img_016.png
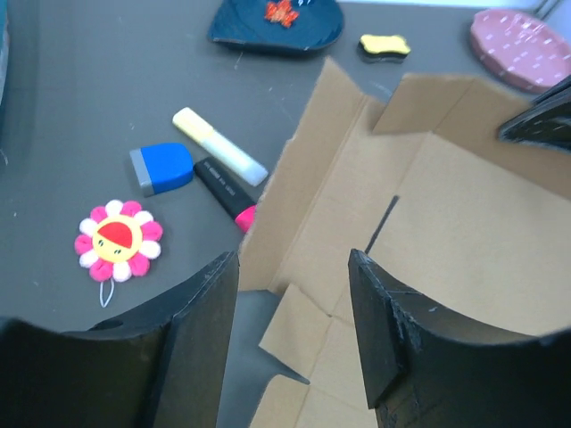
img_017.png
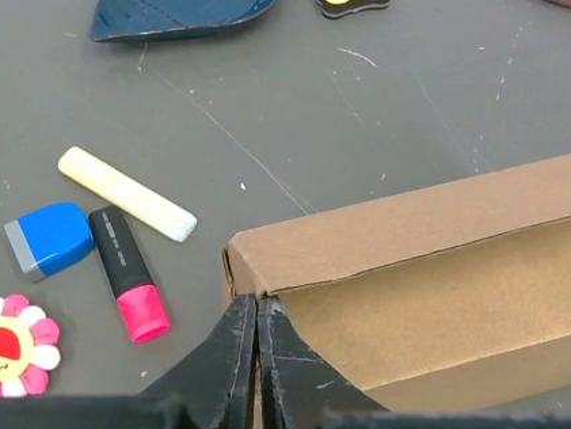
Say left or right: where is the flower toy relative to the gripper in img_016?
Left.

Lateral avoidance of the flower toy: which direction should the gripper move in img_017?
Right.

